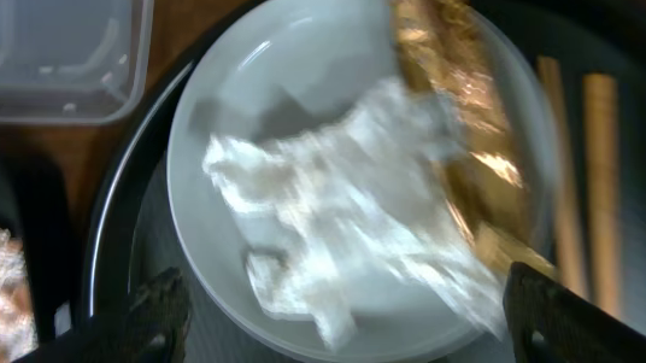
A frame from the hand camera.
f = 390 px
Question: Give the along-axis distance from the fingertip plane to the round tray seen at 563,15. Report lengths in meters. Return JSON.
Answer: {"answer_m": 0.142}

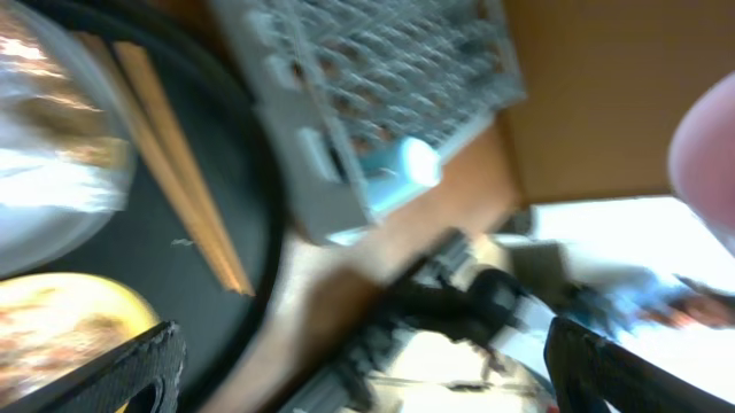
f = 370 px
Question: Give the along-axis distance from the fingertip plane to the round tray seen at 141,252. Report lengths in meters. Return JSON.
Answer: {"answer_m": 0.184}

